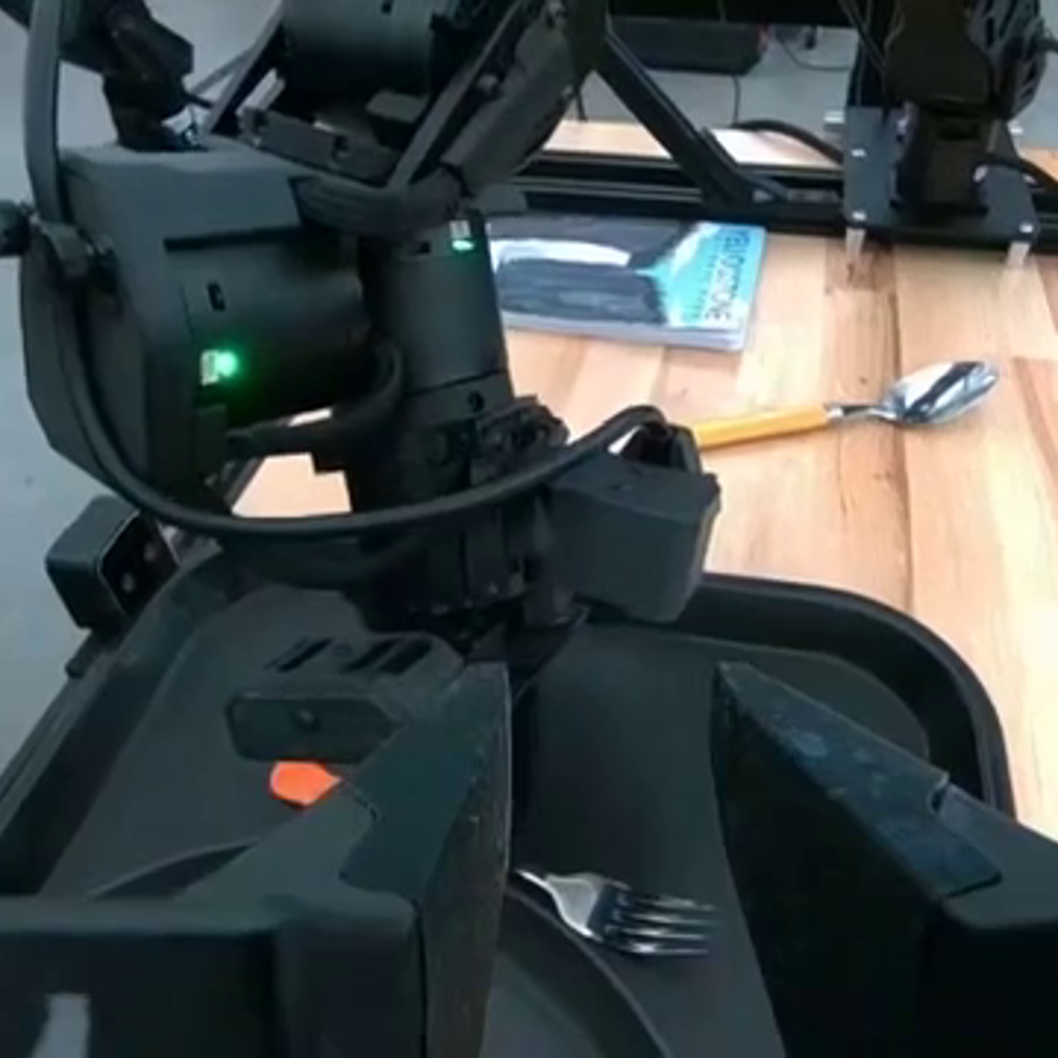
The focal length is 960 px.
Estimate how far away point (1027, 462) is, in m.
0.494
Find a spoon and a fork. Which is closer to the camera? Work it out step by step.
Spoon: pixel (938, 392), depth ≈ 51.6 cm
Fork: pixel (645, 924), depth ≈ 32.1 cm
Depths: 32.1 < 51.6
Closer: fork
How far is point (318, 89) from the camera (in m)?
0.248
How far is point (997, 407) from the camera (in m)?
0.529
